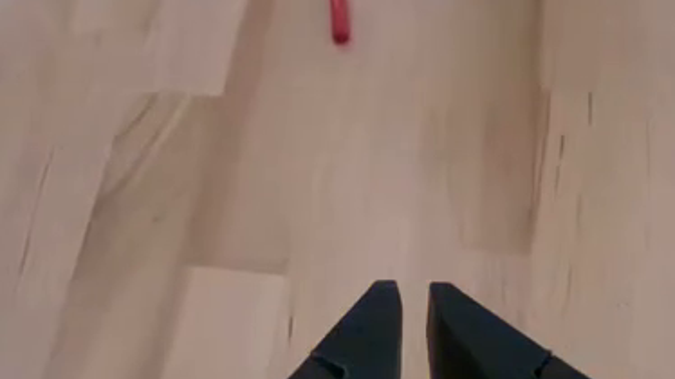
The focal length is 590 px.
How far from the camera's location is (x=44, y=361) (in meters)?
0.233

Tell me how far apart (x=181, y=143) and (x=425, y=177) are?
108 mm

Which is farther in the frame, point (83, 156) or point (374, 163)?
point (83, 156)

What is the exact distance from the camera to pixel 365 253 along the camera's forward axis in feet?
0.745

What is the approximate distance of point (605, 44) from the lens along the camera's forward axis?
9.59 inches

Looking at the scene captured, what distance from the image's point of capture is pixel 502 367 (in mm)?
71

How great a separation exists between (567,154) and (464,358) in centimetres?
16.8

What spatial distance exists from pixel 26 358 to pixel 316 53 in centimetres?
17.4

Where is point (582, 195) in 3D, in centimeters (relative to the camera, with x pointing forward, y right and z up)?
(22.0, 9.4, -0.2)

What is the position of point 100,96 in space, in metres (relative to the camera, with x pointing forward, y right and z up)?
(0.280, -0.111, 0.043)

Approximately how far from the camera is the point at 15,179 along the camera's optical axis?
270 millimetres

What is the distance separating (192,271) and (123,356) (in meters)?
0.041

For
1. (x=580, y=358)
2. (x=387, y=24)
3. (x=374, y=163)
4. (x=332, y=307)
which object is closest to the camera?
(x=580, y=358)

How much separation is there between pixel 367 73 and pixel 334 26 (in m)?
0.029

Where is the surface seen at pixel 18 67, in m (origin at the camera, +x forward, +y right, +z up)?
(0.296, -0.156, 0.060)

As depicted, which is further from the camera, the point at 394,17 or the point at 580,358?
the point at 394,17

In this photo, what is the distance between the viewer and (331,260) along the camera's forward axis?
0.228 metres

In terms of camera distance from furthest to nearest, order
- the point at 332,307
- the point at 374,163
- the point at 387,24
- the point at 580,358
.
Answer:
the point at 387,24 > the point at 374,163 > the point at 332,307 > the point at 580,358

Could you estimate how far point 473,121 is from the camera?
241mm

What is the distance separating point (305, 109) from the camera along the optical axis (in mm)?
257

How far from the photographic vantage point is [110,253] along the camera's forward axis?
246 millimetres

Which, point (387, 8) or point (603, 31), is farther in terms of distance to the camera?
point (387, 8)

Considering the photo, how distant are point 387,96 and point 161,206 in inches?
4.19
